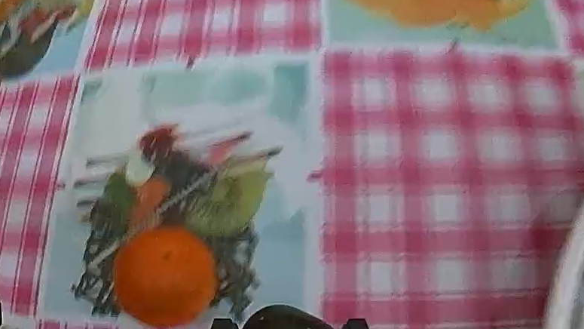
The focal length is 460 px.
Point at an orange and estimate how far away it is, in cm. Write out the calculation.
Pixel: (166, 283)
Endpoints: (113, 283), (215, 269)
Apparent size = √((215 − 113)² + (283 − 269)²) = 103 px
True size ≈ 3.6 cm
Depth = focal length × true size ÷ apparent size = 460 × 3.6 ÷ 103 = 16.1 cm
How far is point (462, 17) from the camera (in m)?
0.196
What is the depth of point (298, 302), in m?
0.168
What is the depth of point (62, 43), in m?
0.226
